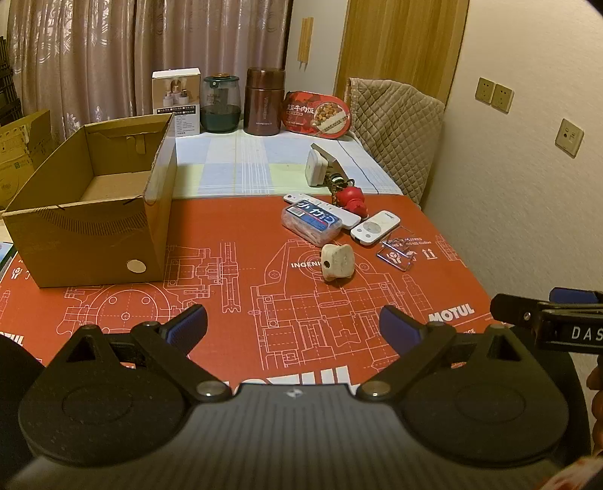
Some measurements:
pixel (137, 249) camera range = 29.2 centimetres
the cardboard box located at (81, 241) camera range = 25.8 centimetres
pixel (252, 202) camera range = 50.4 centimetres
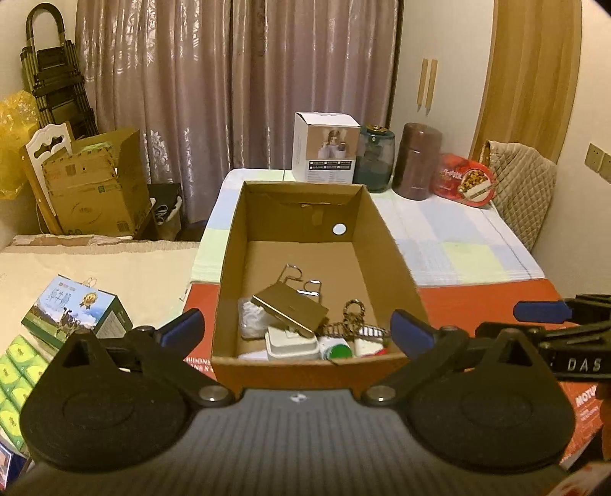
the gold TP-LINK box located at (292, 308) camera range = 35.2 centimetres
the white plastic case located at (292, 345) camera range = 31.5 centimetres
the red food tin located at (464, 179) camera range = 70.8 centimetres
